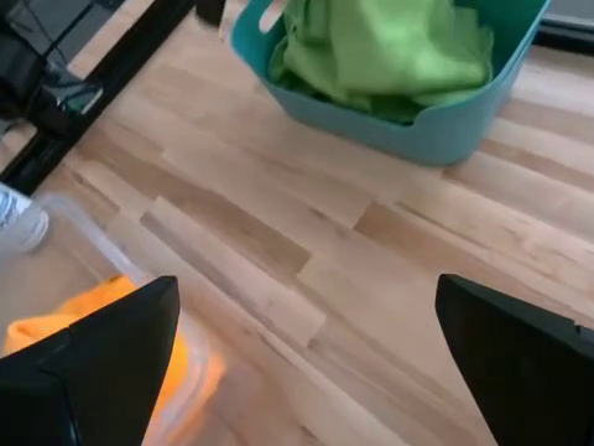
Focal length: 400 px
Prompt: distance camera the surface at (555, 200)
Response: ~371 millimeters

Prompt: Quick one: depth of the surface at (253, 304)?
Response: ~416 millimeters

Prompt: From where this photo was taken, how far away is the surface at (35, 310)?
Response: ~503 millimeters

Prompt: Is the surface at (324, 263) out past 200 millimeters from the camera? Return a boolean.
Response: true

Prompt: For this image, determine the depth of the surface at (343, 166).
Response: ~453 millimeters

Prompt: Depth estimate for the surface at (564, 357), please.
Response: ~68 millimeters

Prompt: How far away does the surface at (441, 376) sit from the point where this was shot?
Response: ~338 millimeters

